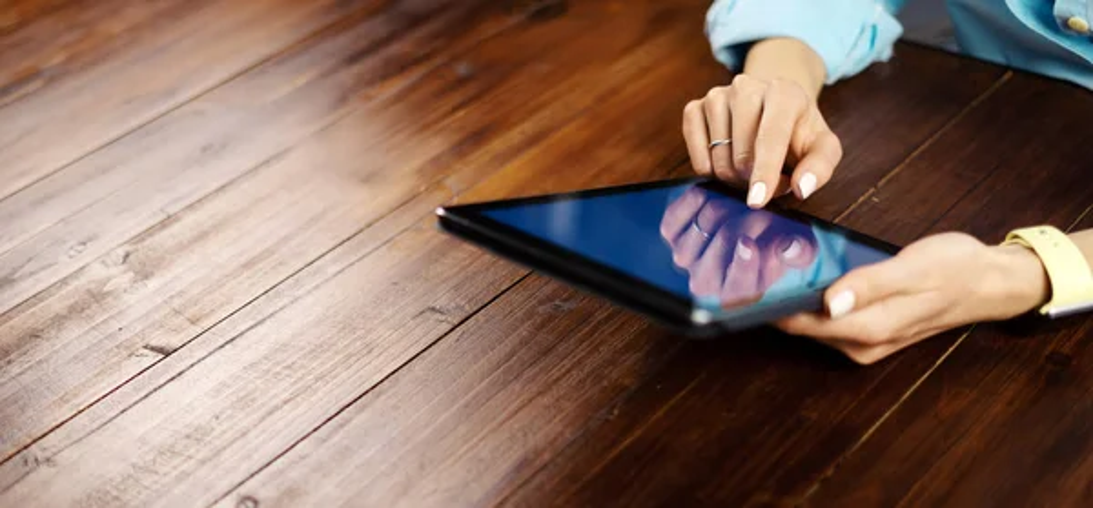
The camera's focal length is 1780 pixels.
camera to the tablet seen at (674,252) distance pls
Answer in centimetres. 103 cm
Depth estimate for the point at (248,166), please. Answer in centimetres. 131 cm
In this photo, does the point at (662,142) lie less than 200 cm from the point the shot was taken from? Yes or no? Yes
Distance of the point at (481,283) from camera < 300 cm? Yes or no? Yes
How far is the point at (662,142) away from the tablet seen at (674,252)? Answer in centimetres. 28 cm
How far does the point at (1062,199) lie from the point of view of this shot? Answer in centimetres. 122 cm
